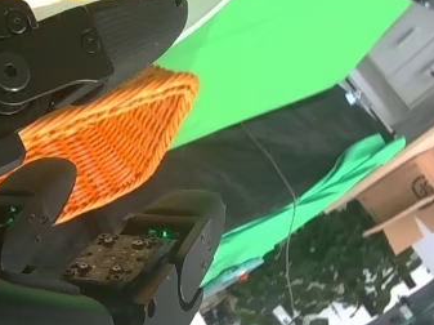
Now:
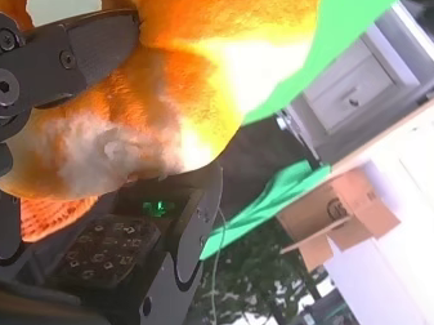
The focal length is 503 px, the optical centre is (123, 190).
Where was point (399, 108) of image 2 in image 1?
out of view
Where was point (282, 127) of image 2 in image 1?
[352, 102]
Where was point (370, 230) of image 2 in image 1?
out of view
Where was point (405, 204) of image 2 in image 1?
out of view
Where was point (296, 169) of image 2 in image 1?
[369, 143]
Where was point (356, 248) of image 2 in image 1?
out of view
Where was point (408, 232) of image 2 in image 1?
out of view
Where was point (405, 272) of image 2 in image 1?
out of view
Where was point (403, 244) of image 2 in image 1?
out of view
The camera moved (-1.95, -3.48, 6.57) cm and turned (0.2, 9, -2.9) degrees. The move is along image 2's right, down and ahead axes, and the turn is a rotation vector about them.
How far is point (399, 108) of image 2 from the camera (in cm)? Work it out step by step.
Match in image 1: out of view, so can't triangulate
Depth by eye ≈ 190.4 cm
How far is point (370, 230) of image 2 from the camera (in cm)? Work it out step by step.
Match in image 1: out of view, so can't triangulate
Depth by eye ≈ 218.6 cm
